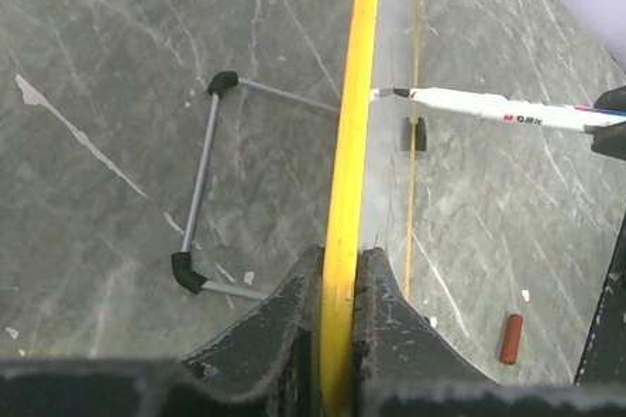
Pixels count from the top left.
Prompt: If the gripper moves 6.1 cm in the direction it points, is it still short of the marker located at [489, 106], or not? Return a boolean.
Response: true

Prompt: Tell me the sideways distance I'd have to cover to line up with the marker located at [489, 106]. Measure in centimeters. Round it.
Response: About 5 cm right, I think.

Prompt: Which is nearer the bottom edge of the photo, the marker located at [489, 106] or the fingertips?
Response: The fingertips are nearer the bottom of the photo than the marker located at [489, 106].

